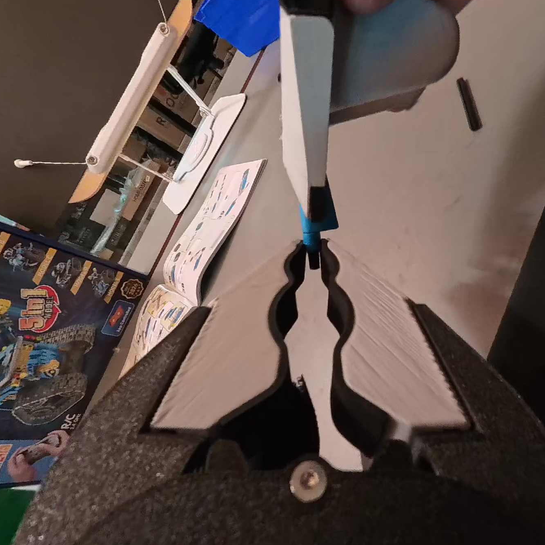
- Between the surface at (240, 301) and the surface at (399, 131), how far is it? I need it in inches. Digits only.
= 7.9
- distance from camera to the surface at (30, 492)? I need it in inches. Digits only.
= 21.1
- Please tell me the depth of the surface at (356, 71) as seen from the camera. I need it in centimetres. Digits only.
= 10.4
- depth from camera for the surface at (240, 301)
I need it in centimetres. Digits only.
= 9.7
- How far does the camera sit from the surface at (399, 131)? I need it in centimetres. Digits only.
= 22.9
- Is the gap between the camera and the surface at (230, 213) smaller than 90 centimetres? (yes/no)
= Yes.
